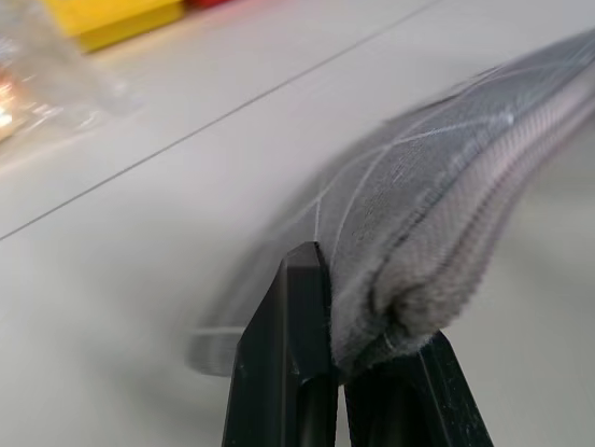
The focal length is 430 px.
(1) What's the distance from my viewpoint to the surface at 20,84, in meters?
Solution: 0.259
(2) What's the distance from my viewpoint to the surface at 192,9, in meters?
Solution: 0.402
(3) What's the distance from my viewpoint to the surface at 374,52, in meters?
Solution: 0.314
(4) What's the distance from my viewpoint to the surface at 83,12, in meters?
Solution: 0.309
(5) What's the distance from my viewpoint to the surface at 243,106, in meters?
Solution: 0.279
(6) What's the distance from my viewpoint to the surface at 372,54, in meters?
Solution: 0.313
